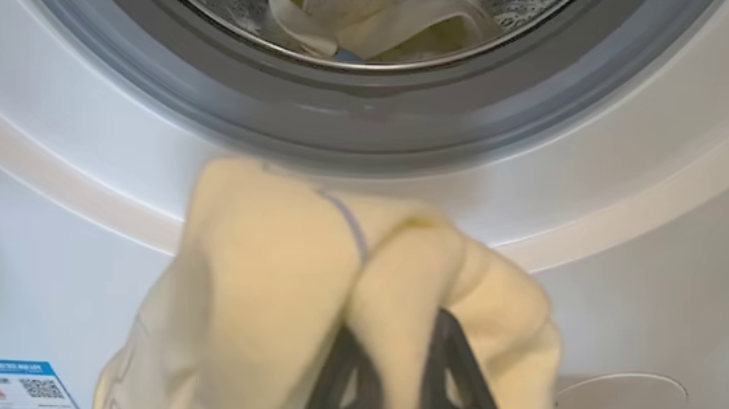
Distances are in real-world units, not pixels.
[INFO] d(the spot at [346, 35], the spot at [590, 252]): 21.4 centimeters.
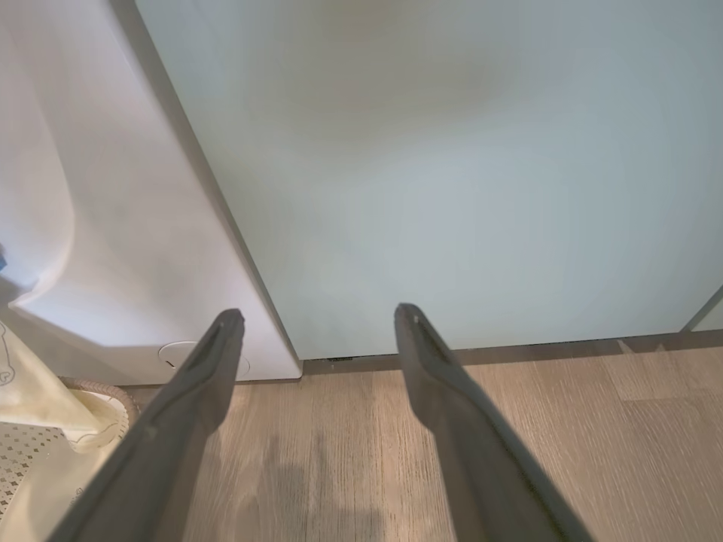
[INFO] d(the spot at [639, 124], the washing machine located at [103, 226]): 36.9 centimeters.
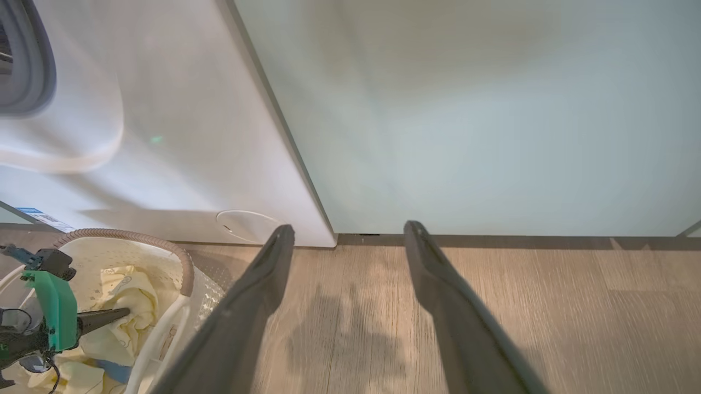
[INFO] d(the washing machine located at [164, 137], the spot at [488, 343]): 28.7 centimeters.
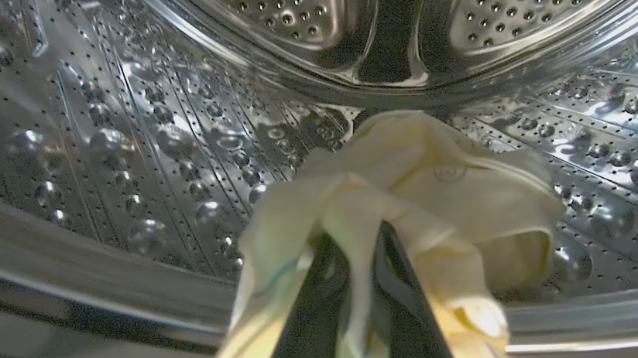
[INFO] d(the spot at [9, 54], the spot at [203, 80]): 11.1 centimeters.
